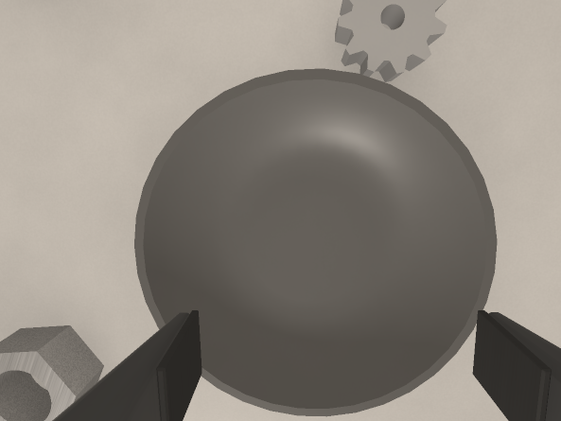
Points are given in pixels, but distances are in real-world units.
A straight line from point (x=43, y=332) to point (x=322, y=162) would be 13.1 centimeters long.
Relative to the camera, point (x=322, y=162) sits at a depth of 13.8 centimeters.
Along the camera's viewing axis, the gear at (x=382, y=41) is 11.5 centimeters out.
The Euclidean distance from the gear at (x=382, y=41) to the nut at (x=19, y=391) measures 19.1 centimeters.
